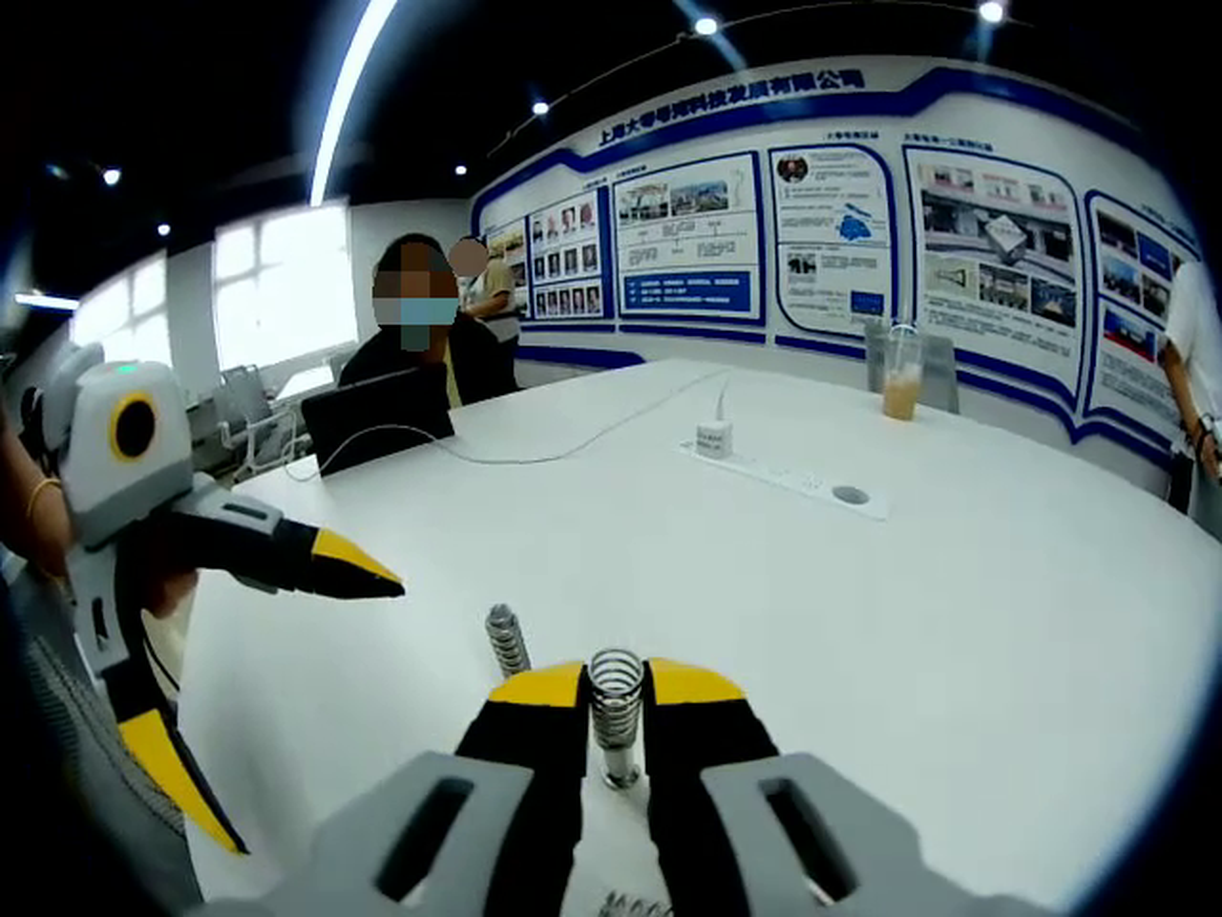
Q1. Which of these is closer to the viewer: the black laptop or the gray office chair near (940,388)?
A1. the black laptop

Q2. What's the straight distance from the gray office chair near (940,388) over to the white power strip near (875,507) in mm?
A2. about 1334 millimeters

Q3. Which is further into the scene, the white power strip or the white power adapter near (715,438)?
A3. the white power adapter

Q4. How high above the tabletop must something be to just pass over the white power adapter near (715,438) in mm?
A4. about 40 millimeters

